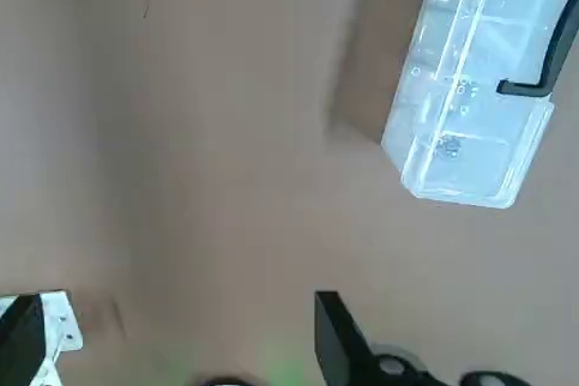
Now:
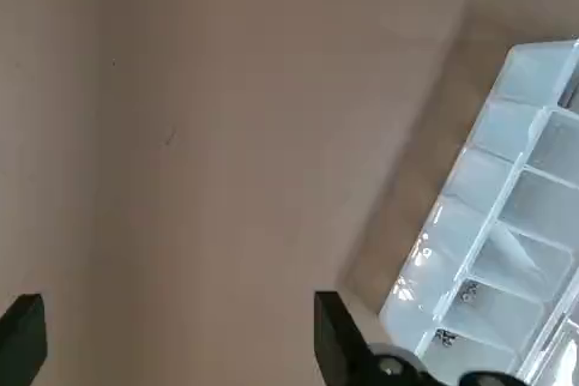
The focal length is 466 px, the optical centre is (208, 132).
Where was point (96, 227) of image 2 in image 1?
[99, 112]
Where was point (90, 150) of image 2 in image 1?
[76, 39]
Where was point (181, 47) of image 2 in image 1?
out of view
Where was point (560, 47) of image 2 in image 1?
out of view
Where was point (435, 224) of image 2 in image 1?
[421, 42]
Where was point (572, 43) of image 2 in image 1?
out of view
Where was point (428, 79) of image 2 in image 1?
out of view
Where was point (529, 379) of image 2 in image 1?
[526, 166]
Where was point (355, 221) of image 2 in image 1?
[342, 57]
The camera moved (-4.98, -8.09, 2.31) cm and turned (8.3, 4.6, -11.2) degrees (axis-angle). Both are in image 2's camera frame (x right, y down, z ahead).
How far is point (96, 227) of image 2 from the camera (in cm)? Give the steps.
In image 1: (99, 112)
Lens distortion: small
With the camera's turn undone = (99, 112) rotated by (-8.3, -4.6, 11.2) degrees = (58, 155)
Parallax in y = 155 - 227 = -72 px
Pixels from centre = 155 - 132 = 23 px
Depth = (focal length * move down - pixels from centre * move ahead) / parallax = (466 * (-8.09) - 23 * 2.31) / (-72) = (-3769.94 - 53.13) / (-72) = -3823.07 / (-72) = 53.1 cm
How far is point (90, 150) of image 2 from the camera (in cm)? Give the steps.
In image 1: (76, 39)
Lens distortion: small
With the camera's turn undone = (76, 39) rotated by (-8.3, -4.6, 11.2) degrees = (52, 78)
Parallax in y = 78 - 150 = -72 px
Pixels from centre = 78 - 132 = -54 px
Depth = (focal length * move down - pixels from centre * move ahead) / parallax = (466 * (-8.09) - (-54) * 2.31) / (-72) = (-3769.94 - (-124.74)) / (-72) = -3645.2 / (-72) = 50.6 cm
